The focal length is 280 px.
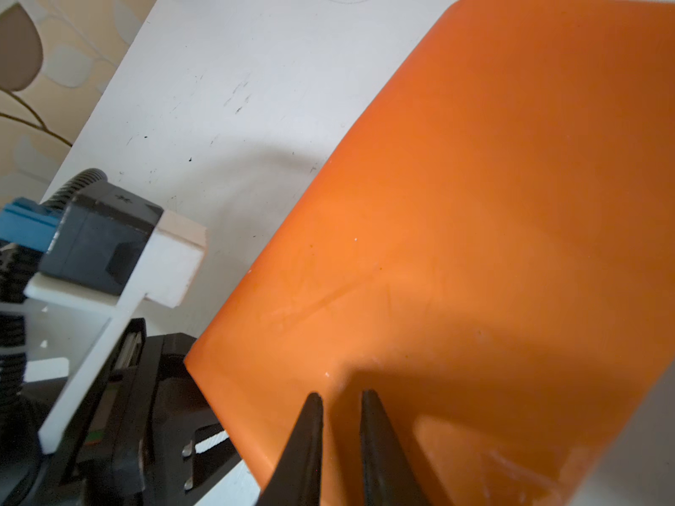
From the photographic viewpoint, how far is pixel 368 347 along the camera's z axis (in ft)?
0.336

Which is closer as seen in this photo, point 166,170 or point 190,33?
point 166,170

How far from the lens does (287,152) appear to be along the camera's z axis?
0.808 feet

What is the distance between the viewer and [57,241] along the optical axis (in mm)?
103

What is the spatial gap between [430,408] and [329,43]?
0.954 feet

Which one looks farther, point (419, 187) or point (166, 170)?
point (166, 170)

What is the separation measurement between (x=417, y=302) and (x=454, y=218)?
3.1 centimetres

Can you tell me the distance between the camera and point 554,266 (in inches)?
3.41

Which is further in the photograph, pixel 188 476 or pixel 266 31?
pixel 266 31

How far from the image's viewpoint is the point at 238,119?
0.940 feet

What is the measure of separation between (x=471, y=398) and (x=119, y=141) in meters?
0.477

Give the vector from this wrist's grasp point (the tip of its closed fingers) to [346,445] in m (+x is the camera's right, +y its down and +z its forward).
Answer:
(0.003, 0.012, 0.001)

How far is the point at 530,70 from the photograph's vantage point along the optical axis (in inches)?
4.15

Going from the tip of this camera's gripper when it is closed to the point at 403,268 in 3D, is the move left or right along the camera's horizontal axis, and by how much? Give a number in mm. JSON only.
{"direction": "right", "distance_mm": 24}

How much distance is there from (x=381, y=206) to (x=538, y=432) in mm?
83

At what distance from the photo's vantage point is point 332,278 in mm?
115

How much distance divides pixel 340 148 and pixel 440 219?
2.20 inches

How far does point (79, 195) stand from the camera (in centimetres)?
10.6

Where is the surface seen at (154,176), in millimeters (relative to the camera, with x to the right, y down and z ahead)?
(-207, -82, 321)

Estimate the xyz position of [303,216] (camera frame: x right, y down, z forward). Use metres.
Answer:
(-0.015, -0.016, 0.128)

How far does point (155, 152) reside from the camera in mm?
333

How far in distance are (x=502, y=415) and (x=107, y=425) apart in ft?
0.492

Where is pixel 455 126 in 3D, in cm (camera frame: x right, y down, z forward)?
(4.7, -4.7, 11.0)

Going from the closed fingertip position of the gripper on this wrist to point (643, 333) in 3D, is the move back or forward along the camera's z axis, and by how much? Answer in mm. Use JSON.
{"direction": "back", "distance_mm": 19}

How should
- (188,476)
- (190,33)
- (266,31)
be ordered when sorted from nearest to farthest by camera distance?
1. (188,476)
2. (266,31)
3. (190,33)

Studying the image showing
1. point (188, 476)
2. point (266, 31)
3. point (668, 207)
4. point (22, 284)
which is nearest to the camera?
point (668, 207)

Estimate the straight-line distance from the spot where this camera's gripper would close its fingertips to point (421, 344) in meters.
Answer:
0.034
